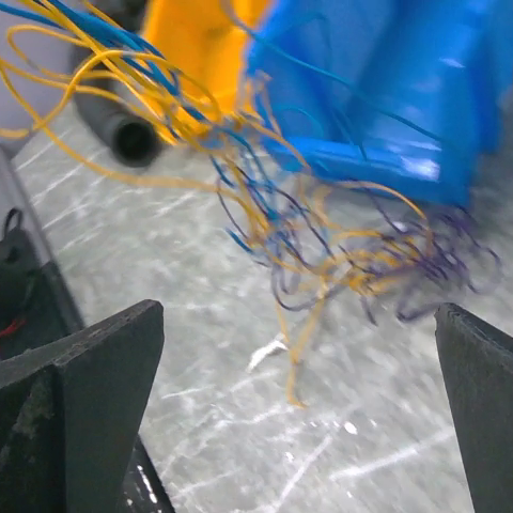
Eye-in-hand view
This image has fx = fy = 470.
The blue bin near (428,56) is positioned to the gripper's right.
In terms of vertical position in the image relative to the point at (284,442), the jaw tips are further up.
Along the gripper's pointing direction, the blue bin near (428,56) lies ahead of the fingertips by 29.5 cm.
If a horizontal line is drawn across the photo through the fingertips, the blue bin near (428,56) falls above it.
